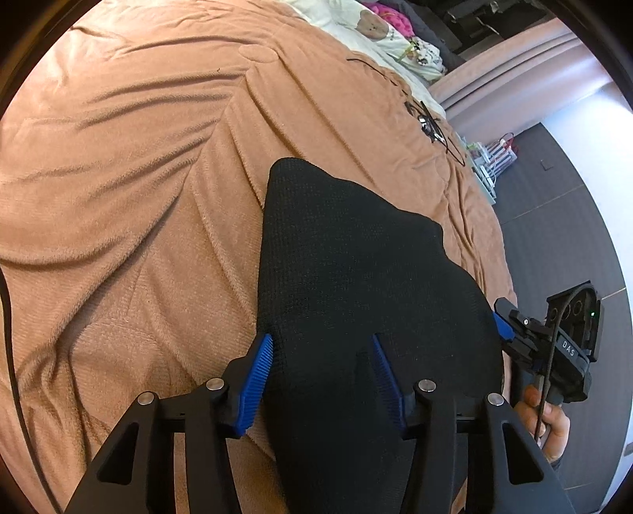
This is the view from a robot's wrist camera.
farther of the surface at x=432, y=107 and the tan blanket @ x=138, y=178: the surface at x=432, y=107
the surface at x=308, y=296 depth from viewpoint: 133 mm
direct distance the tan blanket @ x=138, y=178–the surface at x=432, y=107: 937 mm
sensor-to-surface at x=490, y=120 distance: 1009 mm
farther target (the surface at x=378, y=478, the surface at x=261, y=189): the surface at x=261, y=189
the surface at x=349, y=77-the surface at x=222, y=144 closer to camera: the surface at x=222, y=144
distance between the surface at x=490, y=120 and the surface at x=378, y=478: 1768 mm
